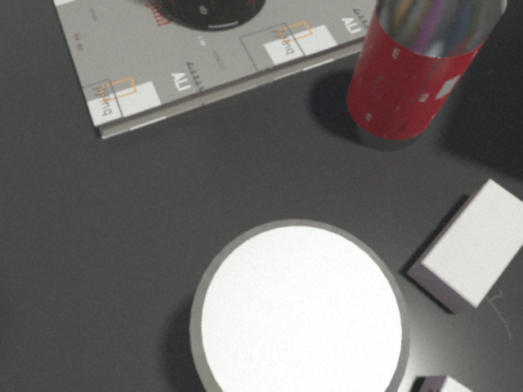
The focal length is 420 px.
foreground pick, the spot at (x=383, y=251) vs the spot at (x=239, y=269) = the spot at (x=239, y=269)
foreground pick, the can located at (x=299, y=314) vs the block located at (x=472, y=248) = the can
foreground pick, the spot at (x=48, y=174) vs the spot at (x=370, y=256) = the spot at (x=370, y=256)
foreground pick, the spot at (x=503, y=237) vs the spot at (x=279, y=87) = the spot at (x=503, y=237)
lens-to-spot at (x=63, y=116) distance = 29.5cm
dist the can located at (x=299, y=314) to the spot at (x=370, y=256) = 2.9cm
